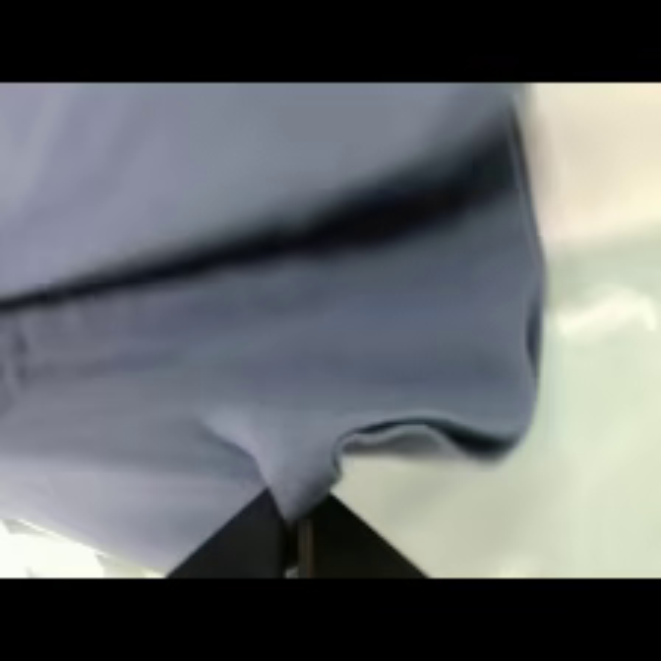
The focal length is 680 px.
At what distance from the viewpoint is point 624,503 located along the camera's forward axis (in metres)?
0.21

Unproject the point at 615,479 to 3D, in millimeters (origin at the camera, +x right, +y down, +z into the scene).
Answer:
(102, 35, 212)

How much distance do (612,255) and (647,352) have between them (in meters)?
0.03

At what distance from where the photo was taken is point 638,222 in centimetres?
18.5

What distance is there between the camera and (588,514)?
0.725ft

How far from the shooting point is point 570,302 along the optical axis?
20.4 cm

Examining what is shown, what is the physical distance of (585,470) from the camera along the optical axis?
0.22 meters

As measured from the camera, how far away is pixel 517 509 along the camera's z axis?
0.24 m

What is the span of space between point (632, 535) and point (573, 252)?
0.09 metres

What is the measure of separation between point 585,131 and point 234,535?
14.2cm

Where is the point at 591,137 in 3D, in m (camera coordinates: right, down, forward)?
(0.083, -0.063, 0.185)

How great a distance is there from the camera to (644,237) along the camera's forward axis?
18.5 centimetres

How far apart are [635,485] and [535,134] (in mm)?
110

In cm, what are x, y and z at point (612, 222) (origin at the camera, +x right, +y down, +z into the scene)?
(9.0, -4.0, 18.8)

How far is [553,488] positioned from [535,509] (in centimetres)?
1.1

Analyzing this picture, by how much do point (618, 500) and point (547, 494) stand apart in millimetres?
23

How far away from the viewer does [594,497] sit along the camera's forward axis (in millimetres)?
218

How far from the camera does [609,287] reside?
0.641 feet
